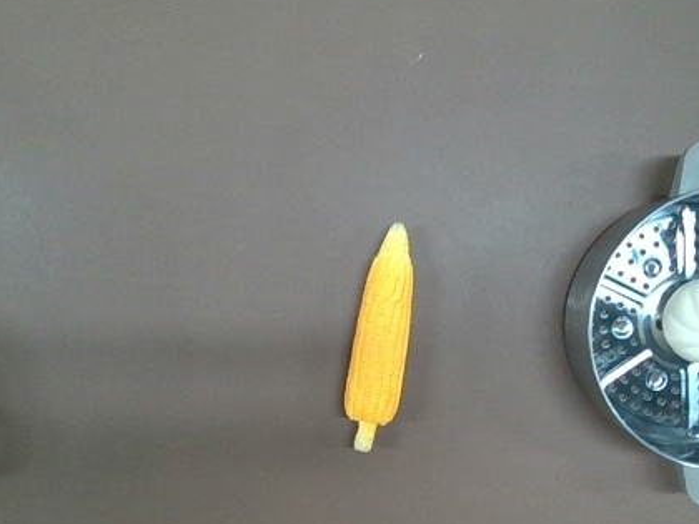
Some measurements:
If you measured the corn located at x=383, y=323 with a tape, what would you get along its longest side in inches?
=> 8.2
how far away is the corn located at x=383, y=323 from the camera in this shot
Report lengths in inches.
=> 22.0
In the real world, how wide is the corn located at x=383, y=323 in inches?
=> 1.8
